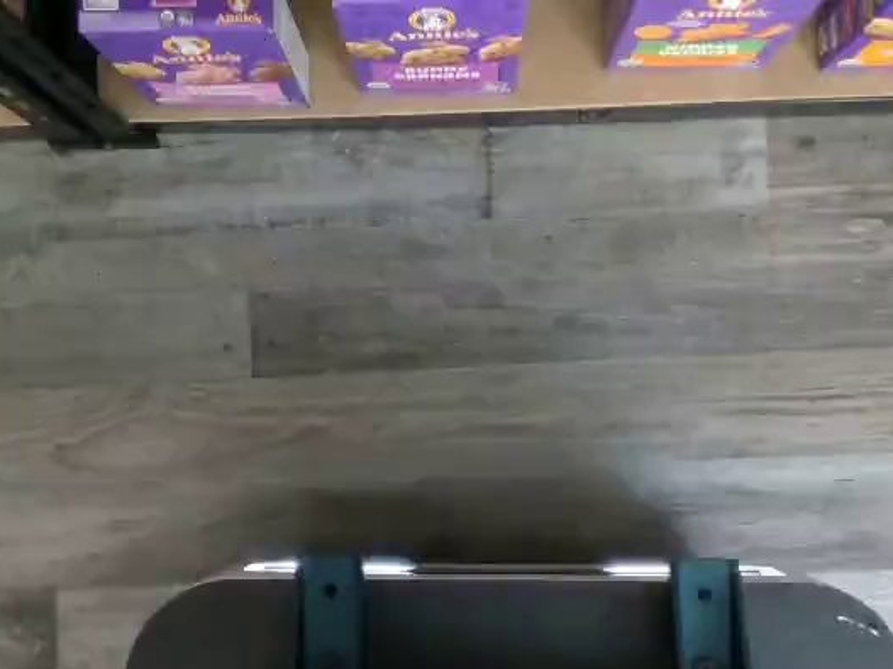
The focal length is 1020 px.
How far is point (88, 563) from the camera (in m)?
0.994
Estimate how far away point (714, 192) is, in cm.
98.2
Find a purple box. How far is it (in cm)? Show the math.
Position in the image: (405, 46)
Opposite edges: (346, 46), (521, 46)
Size in the image = 521 - 346 = 175 px
Actual size ≈ 13.6 cm
Distance = focal length · actual size / size in the image = 1020 · 13.6 / 175 = 79.3 cm
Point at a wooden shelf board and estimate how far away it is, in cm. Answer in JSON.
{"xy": [565, 75], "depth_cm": 91.9}
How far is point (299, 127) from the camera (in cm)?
99.4
